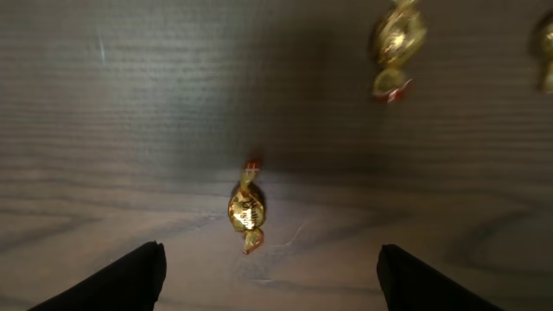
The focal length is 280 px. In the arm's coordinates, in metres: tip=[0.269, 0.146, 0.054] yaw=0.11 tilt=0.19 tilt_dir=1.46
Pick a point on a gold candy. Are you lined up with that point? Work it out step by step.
Gold candy: pixel (246, 210)
Where the gripper would land: (272, 175)
Gap right in the picture ~ -0.014 m
Gap up in the picture ~ -0.015 m
Picture right, in the arm's axes = (cos(yaw), sin(yaw)) = (cos(0.11), sin(0.11)) = (0.994, 0.110)
Picture up, in the arm's axes = (-sin(yaw), cos(yaw)) = (-0.110, 0.994)
Move = gap right * picture right + gap up * picture up = -0.014 * (0.994, 0.110) + (-0.015) * (-0.110, 0.994) = (-0.012, -0.016) m
Target = tip + move = (0.269, 0.146) + (-0.012, -0.016) = (0.257, 0.130) m
Length of the move = sqrt((-0.012)**2 + (-0.016)**2) = 0.02000 m
Lined up (within 0.02 m)? 0.02000 >= 0.02, so no
